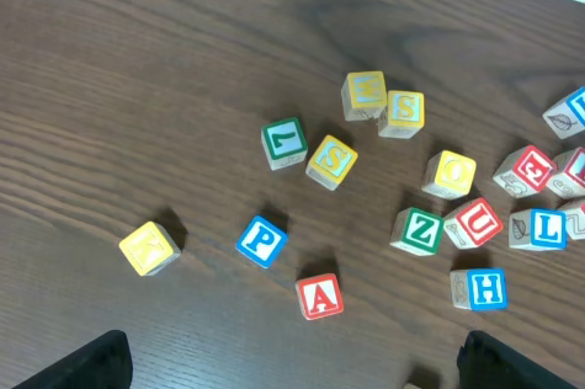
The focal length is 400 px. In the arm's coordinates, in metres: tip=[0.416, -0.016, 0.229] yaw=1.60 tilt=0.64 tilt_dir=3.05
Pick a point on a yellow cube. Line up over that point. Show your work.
Yellow cube: pixel (148, 248)
Where the gripper would land: (264, 304)
Error right in the picture ≈ -0.088 m
Error up in the picture ≈ 0.042 m
Picture right, in the arm's axes = (cos(yaw), sin(yaw)) = (cos(1.60), sin(1.60)) = (-0.029, 1.000)
Picture up, in the arm's axes = (-sin(yaw), cos(yaw)) = (-1.000, -0.029)
Move = error right × picture right + error up × picture up = -0.088 × (-0.029, 1.000) + 0.042 × (-1.000, -0.029) = (-0.039, -0.089) m
Goal = tip + move = (0.416, -0.016) + (-0.039, -0.089) = (0.377, -0.105) m
Distance to move = √((-0.039)² + (-0.089)²) = 0.097 m
Lined up to begin with (within 0.02 m)? 0.097 ≥ 0.02, so no
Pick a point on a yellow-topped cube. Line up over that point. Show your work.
Yellow-topped cube: pixel (365, 100)
Where the gripper would land: (264, 304)
Error right in the picture ≈ 0.078 m
Error up in the picture ≈ 0.166 m
Picture right, in the arm's axes = (cos(yaw), sin(yaw)) = (cos(1.60), sin(1.60)) = (-0.029, 1.000)
Picture up, in the arm's axes = (-sin(yaw), cos(yaw)) = (-1.000, -0.029)
Move = error right × picture right + error up × picture up = 0.078 × (-0.029, 1.000) + 0.166 × (-1.000, -0.029) = (-0.168, 0.073) m
Goal = tip + move = (0.416, -0.016) + (-0.168, 0.073) = (0.248, 0.057) m
Distance to move = √((-0.168)² + 0.073²) = 0.183 m
Lined up to begin with (within 0.02 m)? 0.183 ≥ 0.02, so no
